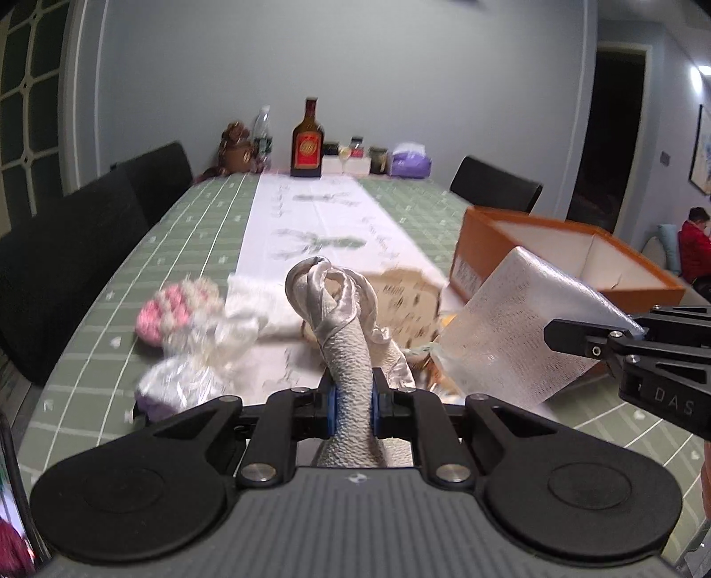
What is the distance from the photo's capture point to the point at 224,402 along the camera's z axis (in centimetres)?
9.1

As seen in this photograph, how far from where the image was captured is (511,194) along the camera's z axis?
813 millimetres

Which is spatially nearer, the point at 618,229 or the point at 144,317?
the point at 144,317

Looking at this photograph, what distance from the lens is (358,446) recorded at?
107 mm

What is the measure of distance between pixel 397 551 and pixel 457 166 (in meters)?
1.37

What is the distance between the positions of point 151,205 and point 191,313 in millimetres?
449

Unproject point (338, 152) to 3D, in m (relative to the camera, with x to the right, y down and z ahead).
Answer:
(-0.060, -0.484, 1.046)

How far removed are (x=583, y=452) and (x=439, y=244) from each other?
22.53 inches

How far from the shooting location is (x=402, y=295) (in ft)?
0.94

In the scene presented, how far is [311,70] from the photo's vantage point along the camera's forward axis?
92.1cm

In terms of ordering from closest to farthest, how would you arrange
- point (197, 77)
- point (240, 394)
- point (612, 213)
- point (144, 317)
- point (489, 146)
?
point (240, 394), point (144, 317), point (197, 77), point (489, 146), point (612, 213)

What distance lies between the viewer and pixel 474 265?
390 millimetres

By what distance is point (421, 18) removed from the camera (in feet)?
2.86

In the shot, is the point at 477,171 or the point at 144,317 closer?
the point at 144,317

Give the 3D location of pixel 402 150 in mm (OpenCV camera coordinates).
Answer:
(168, -525, 1110)

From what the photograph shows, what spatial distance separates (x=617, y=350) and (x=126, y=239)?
628 millimetres

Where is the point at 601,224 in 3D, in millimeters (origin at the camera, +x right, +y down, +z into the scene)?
(2311, -674, 2439)

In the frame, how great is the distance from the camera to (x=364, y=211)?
71.9cm

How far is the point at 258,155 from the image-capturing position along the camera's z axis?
99.8 cm

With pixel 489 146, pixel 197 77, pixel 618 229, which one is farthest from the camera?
pixel 618 229

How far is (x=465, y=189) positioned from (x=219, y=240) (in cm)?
81.6

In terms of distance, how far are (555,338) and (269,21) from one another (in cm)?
119.3

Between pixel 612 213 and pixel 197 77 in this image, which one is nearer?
pixel 197 77
